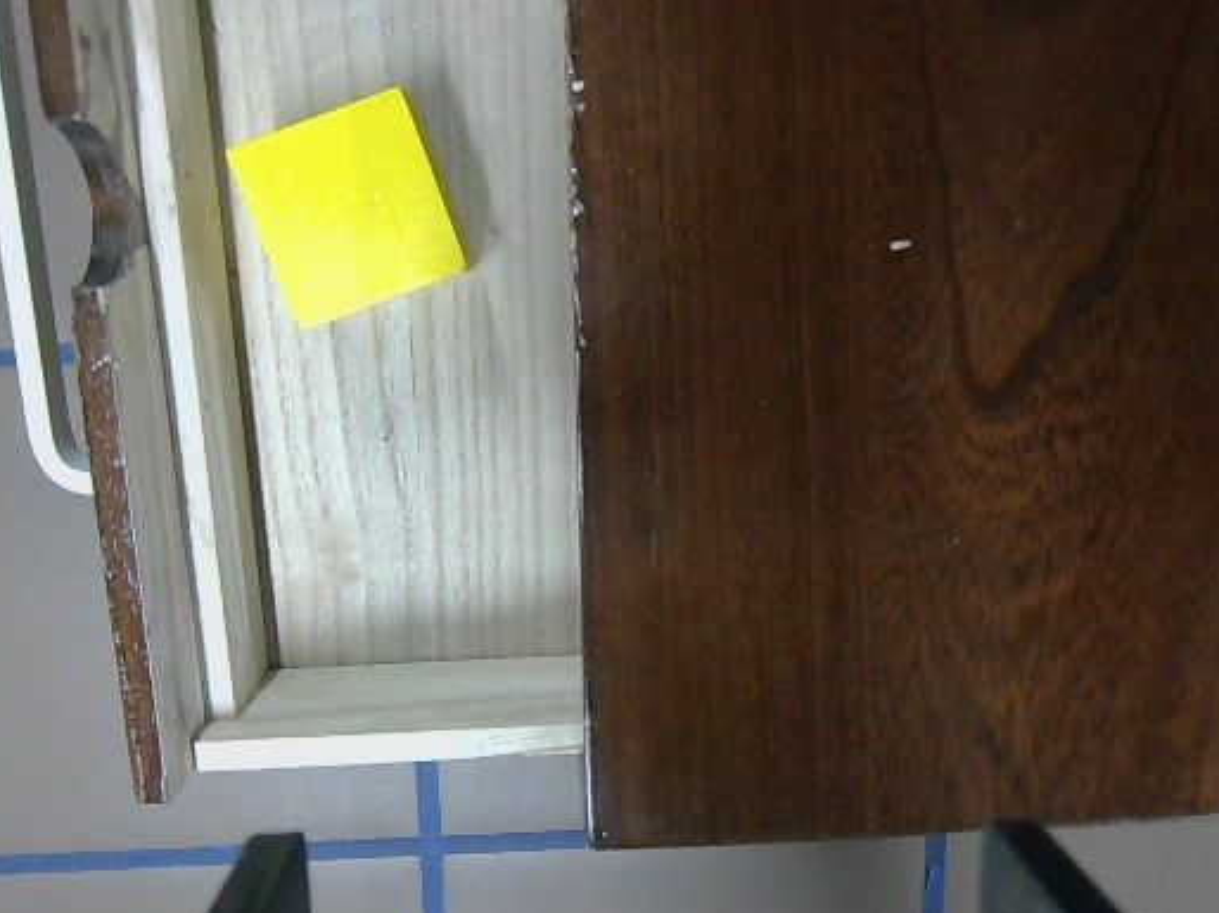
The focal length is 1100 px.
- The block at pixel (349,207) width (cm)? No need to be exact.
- Around 5 cm
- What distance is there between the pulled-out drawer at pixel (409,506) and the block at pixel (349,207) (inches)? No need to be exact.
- Around 4 in
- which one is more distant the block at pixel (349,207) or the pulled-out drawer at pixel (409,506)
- The pulled-out drawer
